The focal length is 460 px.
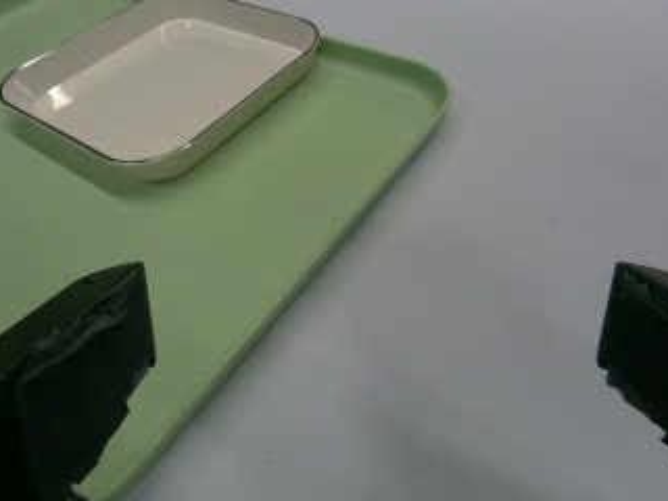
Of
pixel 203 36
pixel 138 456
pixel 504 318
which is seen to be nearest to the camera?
pixel 138 456

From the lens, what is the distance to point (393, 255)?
0.19 m

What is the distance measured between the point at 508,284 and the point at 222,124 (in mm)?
152

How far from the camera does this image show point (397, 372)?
159 mm

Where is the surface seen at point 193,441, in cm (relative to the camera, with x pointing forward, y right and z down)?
(15.0, -4.7, 6.3)

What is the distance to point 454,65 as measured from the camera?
275 millimetres

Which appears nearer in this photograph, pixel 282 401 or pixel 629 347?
pixel 629 347

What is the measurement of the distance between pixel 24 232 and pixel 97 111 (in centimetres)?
9.4

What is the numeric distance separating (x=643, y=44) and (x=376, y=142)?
0.619ft

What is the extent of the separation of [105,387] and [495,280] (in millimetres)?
147

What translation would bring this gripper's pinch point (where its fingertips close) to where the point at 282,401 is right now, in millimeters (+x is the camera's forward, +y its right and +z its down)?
(44, -27, 46)

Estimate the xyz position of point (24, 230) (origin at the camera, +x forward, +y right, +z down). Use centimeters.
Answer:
(21.7, -14.9, -1.0)

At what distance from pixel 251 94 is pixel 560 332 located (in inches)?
7.09

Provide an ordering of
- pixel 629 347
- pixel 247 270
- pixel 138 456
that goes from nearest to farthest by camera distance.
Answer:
1. pixel 629 347
2. pixel 138 456
3. pixel 247 270

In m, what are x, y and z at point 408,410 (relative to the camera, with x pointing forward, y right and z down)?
(0.151, 0.025, 0.053)

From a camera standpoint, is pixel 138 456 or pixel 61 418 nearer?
pixel 61 418

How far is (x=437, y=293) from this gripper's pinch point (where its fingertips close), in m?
0.07

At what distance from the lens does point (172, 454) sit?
148 mm

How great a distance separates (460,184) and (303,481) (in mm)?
143

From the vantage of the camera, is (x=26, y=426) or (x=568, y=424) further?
(x=568, y=424)

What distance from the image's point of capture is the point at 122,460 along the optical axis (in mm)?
147

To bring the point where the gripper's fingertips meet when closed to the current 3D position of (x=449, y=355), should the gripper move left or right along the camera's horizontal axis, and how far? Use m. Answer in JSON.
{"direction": "right", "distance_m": 0.032}

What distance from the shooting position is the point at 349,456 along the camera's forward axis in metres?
0.14

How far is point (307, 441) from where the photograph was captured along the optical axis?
14.7 cm

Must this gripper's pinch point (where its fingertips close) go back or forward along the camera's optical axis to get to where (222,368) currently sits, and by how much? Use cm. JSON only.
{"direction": "forward", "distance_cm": 4.1}

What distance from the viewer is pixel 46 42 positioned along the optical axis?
334 millimetres

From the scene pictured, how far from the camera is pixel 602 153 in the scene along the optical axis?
220 mm
